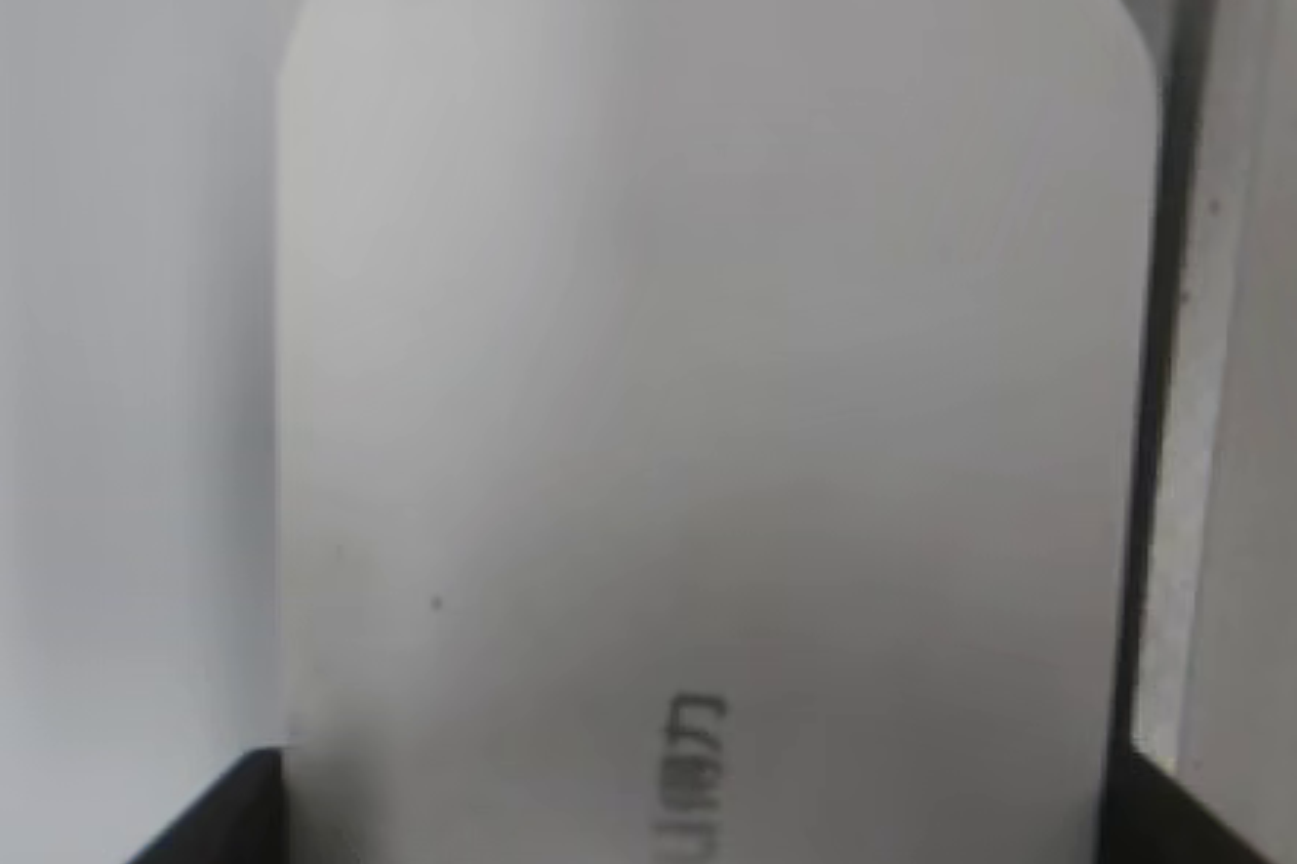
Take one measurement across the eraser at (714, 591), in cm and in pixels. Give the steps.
Real span ≈ 6.1 cm
Edges: (282, 591), (1119, 591)
Apparent span = 1119 - 282 = 837 px
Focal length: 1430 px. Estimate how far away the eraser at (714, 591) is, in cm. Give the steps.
Depth = focal length × real span / apparent span = 1430 × 6.1 / 837 = 10.4 cm
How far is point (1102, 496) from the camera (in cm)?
10.5
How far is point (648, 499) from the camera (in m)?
0.102
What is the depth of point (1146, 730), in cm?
13.9
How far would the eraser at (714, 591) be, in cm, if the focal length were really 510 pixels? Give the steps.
Depth = focal length × real span / apparent span = 510 × 6.1 / 837 = 3.7 cm
